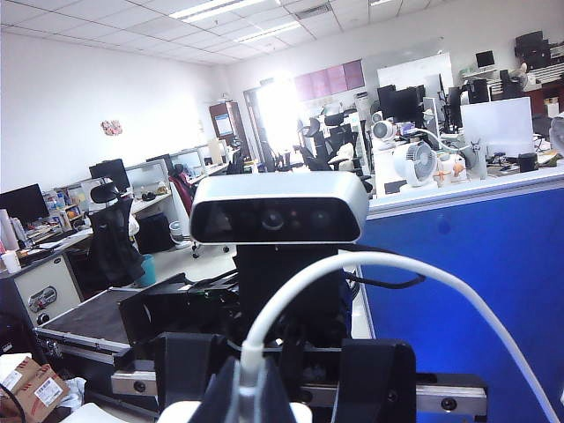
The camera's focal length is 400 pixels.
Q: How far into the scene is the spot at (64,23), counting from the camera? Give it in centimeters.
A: I'd say 394.9 cm.
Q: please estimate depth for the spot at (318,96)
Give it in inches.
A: It's about 254.8 in away.
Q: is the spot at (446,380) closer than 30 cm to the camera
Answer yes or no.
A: yes
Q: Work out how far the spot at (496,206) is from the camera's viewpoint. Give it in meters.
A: 0.551 m.
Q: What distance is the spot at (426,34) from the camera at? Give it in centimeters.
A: Around 622.1 cm.
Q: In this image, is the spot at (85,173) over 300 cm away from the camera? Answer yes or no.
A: yes
